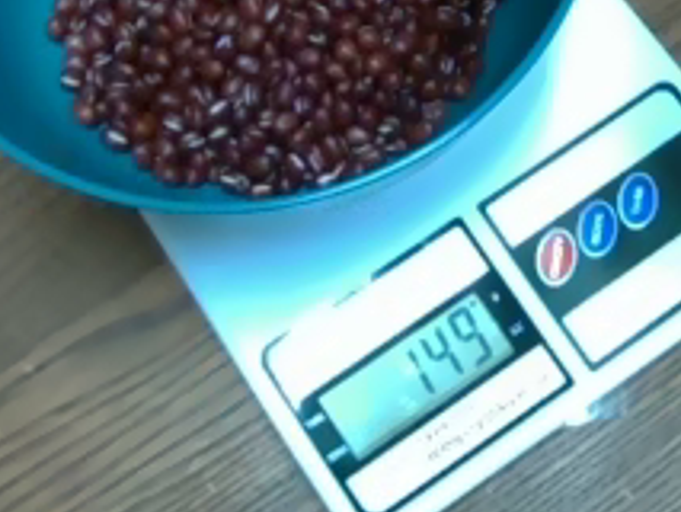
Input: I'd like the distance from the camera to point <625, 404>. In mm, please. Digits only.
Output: 299
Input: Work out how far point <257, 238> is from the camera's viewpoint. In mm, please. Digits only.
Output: 298
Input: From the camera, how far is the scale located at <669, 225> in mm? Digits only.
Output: 291
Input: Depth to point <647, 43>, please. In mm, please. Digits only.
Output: 299
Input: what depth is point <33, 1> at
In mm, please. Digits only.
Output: 288
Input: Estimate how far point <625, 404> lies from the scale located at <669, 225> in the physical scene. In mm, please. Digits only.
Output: 53
